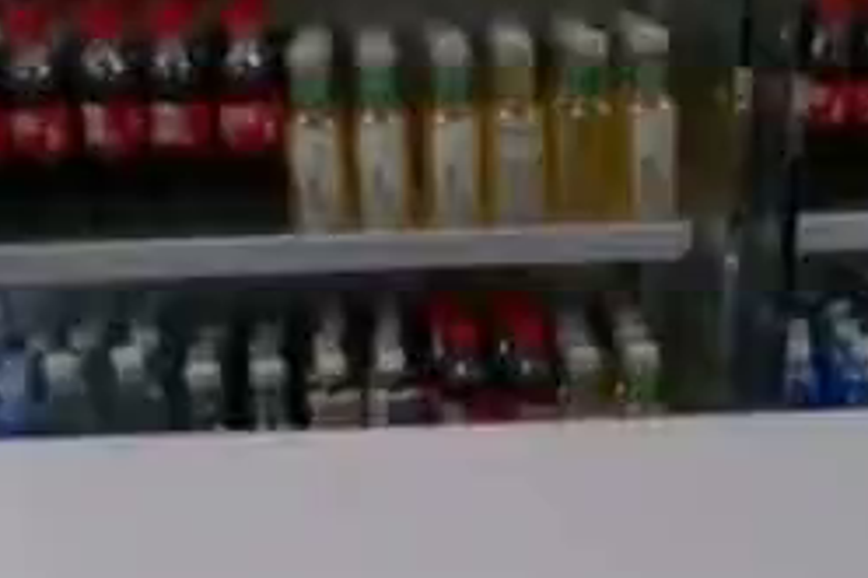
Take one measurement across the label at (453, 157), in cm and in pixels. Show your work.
Real size ≈ 11.5 cm
Opposite edges: (453, 117), (453, 225)
Size in the image = 225 - 117 = 108 px
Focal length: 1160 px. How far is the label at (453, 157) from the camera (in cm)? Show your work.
Depth = focal length · real size / size in the image = 1160 · 11.5 / 108 = 123.5 cm
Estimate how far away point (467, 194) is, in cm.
126.0
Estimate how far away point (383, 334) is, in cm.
139.1
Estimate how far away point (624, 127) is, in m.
1.256
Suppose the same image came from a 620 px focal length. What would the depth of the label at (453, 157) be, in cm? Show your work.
Depth = focal length · real size / size in the image = 620 · 11.5 / 108 = 66.0 cm
